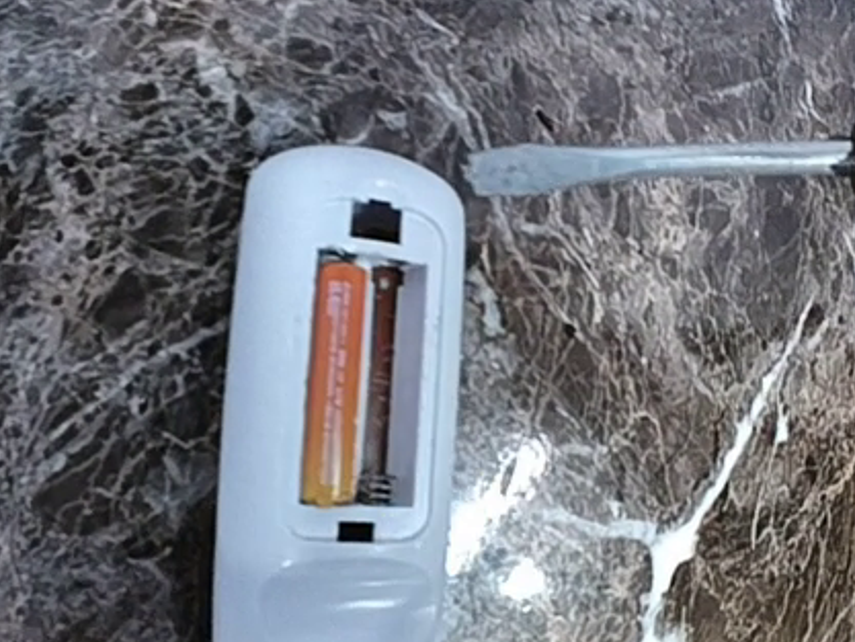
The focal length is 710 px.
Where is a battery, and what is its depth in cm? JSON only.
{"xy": [329, 478], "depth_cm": 12.1}
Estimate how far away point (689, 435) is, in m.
0.18
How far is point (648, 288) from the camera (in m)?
0.18
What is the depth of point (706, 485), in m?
0.18
